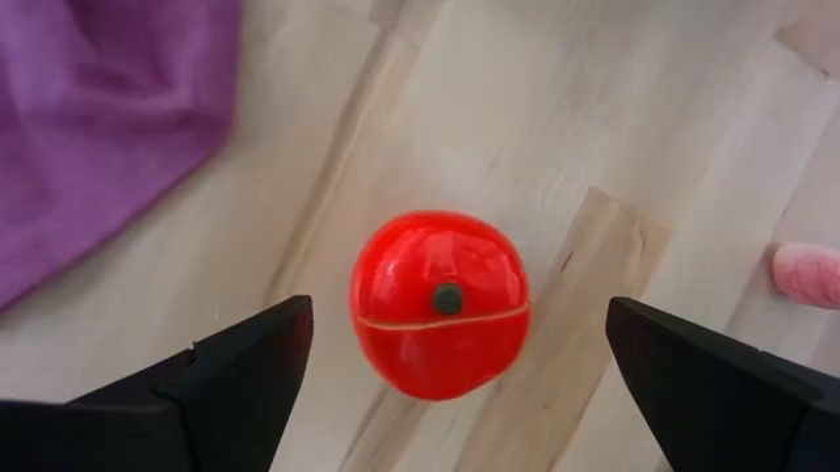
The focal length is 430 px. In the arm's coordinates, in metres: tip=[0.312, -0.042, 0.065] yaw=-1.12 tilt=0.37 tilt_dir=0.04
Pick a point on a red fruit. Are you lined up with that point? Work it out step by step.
Red fruit: pixel (440, 321)
Where the gripper would land: (460, 312)
Offset right in the image ≈ -0.005 m
Offset up in the image ≈ -0.003 m
Image right, in the arm's axes = (cos(yaw), sin(yaw)) = (cos(-1.12), sin(-1.12)) = (0.436, -0.900)
Image up, in the arm's axes = (-sin(yaw), cos(yaw)) = (0.900, 0.436)
Move = offset right * image right + offset up * image up = -0.005 * (0.436, -0.900) + (-0.003) * (0.900, 0.436) = (-0.005, 0.003) m
Goal = tip + move = (0.312, -0.042) + (-0.005, 0.003) = (0.307, -0.039) m
Distance to move = sqrt((-0.005)^2 + 0.003^2) = 0.006 m
Lined up (within 0.02 m)? 0.006 < 0.02, so yes
